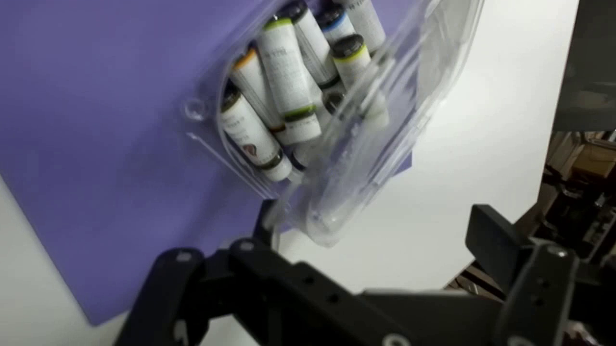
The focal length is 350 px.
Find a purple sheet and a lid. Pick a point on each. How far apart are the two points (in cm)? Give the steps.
Purple sheet: at (125, 193), depth ≈ 22.6 cm
Lid: at (347, 46), depth ≈ 24.0 cm
Difference in the image plane ≈ 17.5 cm
Depth difference = 24.0 - 22.6 = 1.4 cm
Total distance = √(difference in the image plane² + depth difference²) = √(17.5² + 1.4²) = 17.6 cm
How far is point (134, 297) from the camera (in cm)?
25.8
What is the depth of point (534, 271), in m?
0.10
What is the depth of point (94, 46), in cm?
18.8
